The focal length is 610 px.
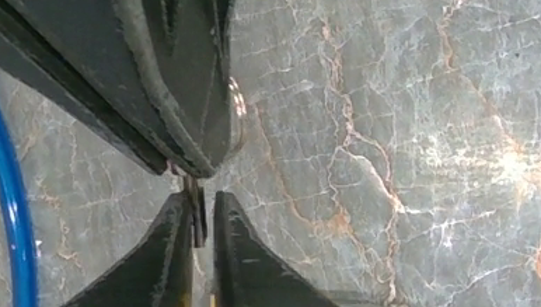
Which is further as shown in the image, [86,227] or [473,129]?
[86,227]

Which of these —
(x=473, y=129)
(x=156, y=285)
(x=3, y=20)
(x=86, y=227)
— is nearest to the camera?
(x=3, y=20)

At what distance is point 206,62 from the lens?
0.340 ft

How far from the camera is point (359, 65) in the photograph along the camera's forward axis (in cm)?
26.5

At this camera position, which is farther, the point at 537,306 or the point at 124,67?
the point at 537,306

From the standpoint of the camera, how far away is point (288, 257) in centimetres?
29.1

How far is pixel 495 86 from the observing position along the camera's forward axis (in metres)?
0.26

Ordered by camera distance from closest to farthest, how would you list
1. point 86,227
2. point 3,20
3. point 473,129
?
point 3,20, point 473,129, point 86,227

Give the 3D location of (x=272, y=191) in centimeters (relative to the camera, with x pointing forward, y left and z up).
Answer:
(28.4, 0.0, -1.7)

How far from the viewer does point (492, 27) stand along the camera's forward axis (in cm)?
25.5

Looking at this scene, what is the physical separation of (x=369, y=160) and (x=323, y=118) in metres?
0.03

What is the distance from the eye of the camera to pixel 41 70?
7.8 cm

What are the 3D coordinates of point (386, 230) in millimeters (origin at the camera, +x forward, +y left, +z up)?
(283, -51, -35)

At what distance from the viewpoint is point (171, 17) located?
0.08 m

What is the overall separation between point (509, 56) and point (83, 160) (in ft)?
0.65

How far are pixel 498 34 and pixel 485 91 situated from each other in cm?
2.4

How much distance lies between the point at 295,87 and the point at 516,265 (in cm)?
12.6

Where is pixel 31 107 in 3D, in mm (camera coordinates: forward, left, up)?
(285, 117, 22)

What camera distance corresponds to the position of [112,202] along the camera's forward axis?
0.29 meters

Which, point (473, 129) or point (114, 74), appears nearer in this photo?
point (114, 74)

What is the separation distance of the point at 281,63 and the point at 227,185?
0.205 feet

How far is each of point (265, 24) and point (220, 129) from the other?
0.513 feet

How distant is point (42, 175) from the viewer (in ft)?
0.96
